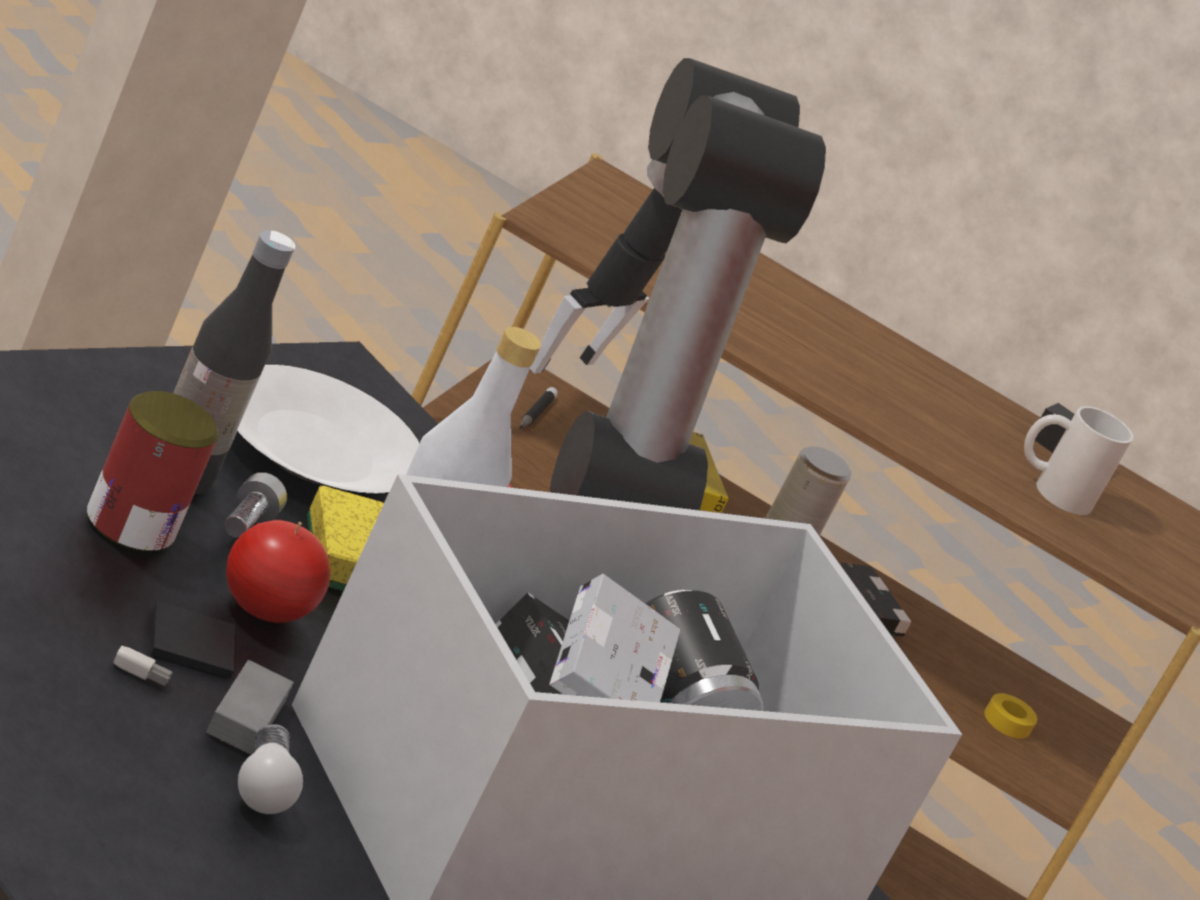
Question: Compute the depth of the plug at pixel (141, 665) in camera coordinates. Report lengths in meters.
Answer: Approximately 2.49 meters

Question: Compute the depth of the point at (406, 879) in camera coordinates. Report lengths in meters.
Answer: Approximately 2.38 meters

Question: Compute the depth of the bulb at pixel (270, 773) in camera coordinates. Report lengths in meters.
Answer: Approximately 2.40 meters

